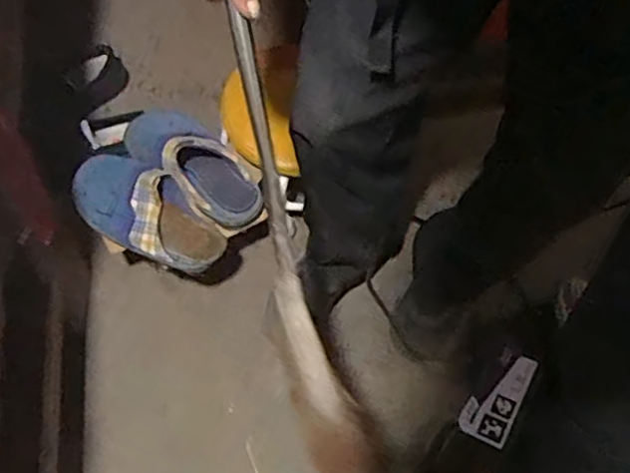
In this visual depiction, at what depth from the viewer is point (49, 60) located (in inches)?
48.87

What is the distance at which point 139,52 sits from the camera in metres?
1.36

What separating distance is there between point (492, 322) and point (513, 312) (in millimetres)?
39

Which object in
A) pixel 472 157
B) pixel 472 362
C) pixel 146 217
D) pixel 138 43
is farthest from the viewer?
pixel 138 43

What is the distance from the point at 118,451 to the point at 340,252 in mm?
468

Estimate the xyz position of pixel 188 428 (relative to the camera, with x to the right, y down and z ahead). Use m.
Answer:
(-0.202, 0.308, 1.032)

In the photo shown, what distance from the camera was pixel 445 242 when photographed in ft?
3.74

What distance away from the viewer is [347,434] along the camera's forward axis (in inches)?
24.31

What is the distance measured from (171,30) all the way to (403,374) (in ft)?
2.93

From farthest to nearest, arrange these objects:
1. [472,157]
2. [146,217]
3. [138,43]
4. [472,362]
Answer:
[138,43], [472,157], [472,362], [146,217]

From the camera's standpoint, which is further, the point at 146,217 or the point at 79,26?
the point at 79,26

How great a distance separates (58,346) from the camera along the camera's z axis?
90.9 centimetres

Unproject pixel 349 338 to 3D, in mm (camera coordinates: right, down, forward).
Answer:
(60, 178, 1121)

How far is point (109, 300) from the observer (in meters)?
1.12

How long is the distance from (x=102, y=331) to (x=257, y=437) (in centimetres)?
31.9

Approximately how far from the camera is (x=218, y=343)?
1100mm

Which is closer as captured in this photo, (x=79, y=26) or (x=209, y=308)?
(x=209, y=308)

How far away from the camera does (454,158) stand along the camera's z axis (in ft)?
4.02

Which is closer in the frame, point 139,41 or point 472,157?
point 472,157

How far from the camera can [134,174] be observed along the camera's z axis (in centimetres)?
100.0

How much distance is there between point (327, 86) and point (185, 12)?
851 mm

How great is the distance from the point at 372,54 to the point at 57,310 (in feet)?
1.94

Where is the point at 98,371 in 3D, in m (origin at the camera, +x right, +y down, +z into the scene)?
(-0.360, 0.224, 1.069)
